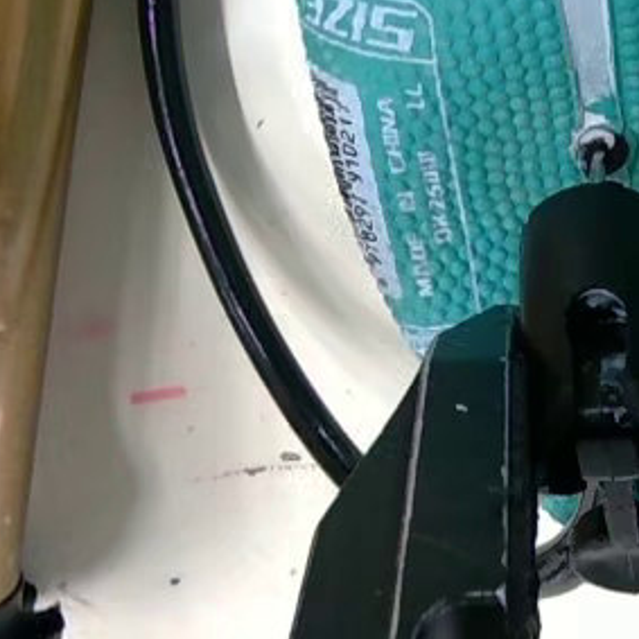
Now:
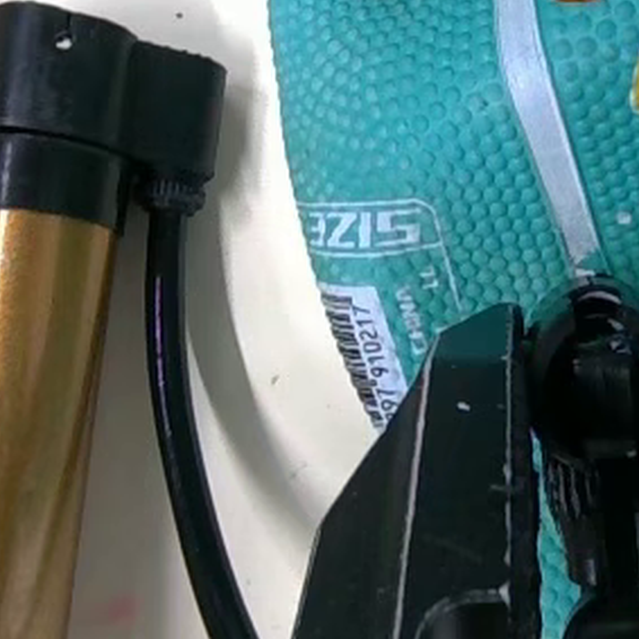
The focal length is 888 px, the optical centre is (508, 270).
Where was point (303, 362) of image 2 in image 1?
[290, 113]
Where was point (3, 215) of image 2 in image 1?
out of view
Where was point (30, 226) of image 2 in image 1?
out of view
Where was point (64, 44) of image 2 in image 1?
out of view
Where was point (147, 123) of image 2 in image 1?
out of view
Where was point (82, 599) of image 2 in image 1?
[62, 314]
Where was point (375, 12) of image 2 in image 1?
out of view
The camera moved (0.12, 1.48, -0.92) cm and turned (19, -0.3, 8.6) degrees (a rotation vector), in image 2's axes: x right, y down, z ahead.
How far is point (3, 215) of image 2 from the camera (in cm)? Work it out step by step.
Match in image 1: out of view, so can't triangulate
Depth by eye ≈ 15.9 cm
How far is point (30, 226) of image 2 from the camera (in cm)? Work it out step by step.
Match in image 1: out of view, so can't triangulate
Depth by eye ≈ 16.0 cm
